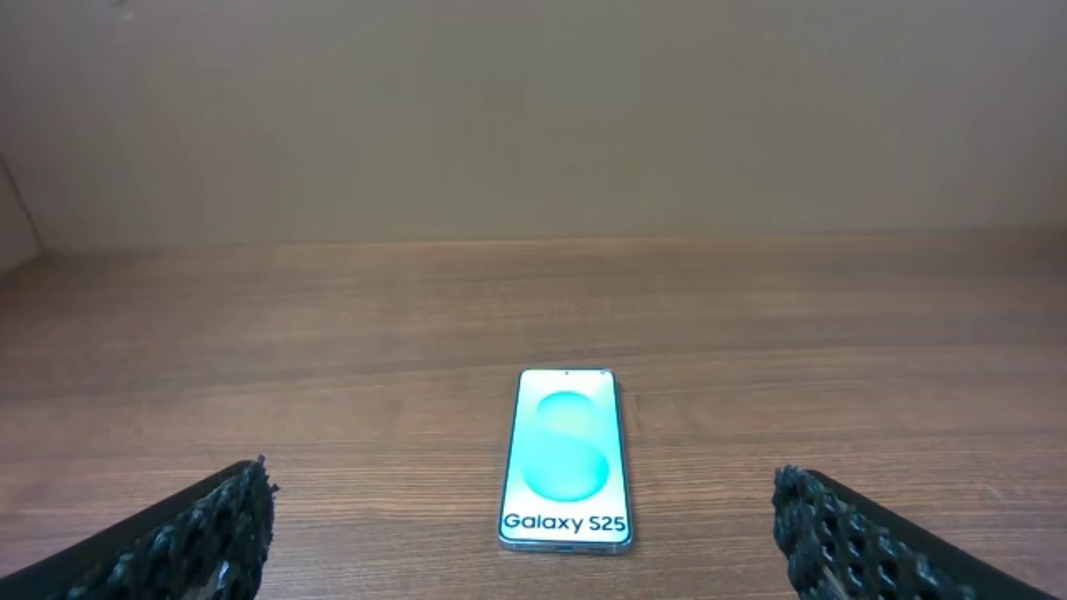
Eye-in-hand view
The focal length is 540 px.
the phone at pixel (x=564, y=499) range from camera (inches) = 11.6
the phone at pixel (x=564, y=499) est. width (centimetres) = 6.9
